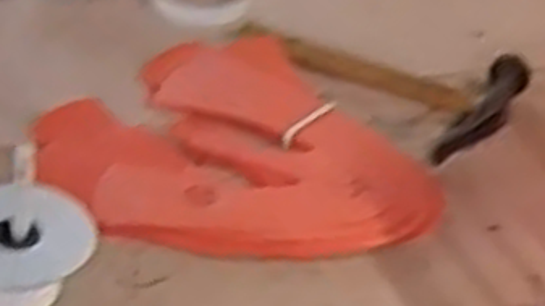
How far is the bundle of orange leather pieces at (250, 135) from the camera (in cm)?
80.3
